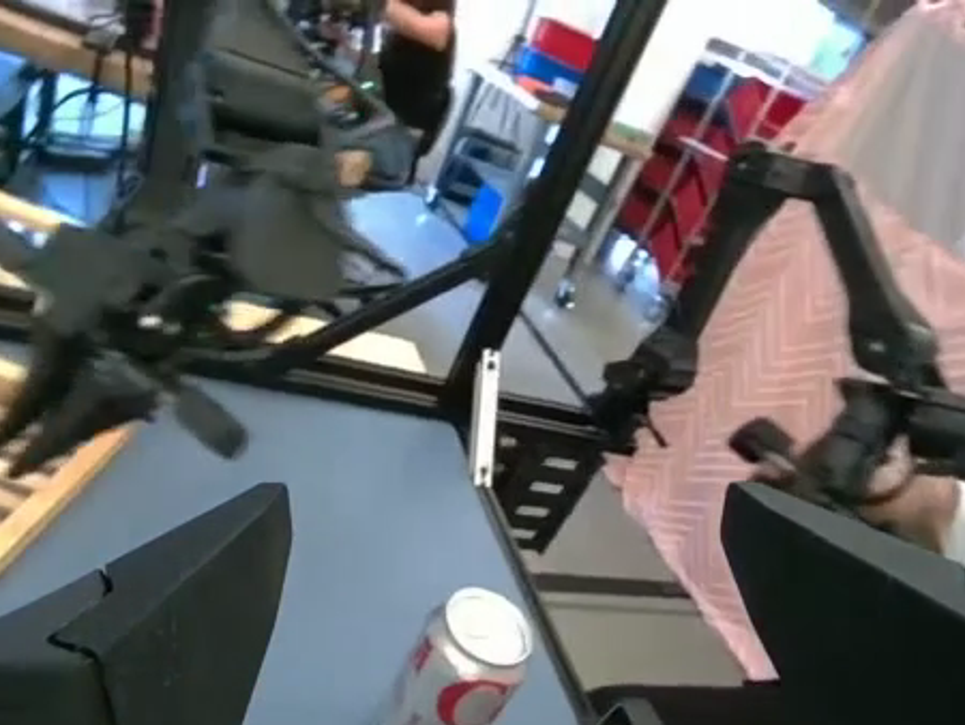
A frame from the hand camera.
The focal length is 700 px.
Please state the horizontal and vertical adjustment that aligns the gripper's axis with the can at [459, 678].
The gripper should go 0.3 cm to the left and 19.3 cm down.
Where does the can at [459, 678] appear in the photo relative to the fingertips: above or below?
The can at [459, 678] appears below the fingertips in the photo.
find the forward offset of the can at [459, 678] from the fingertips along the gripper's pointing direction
About 17.4 cm.
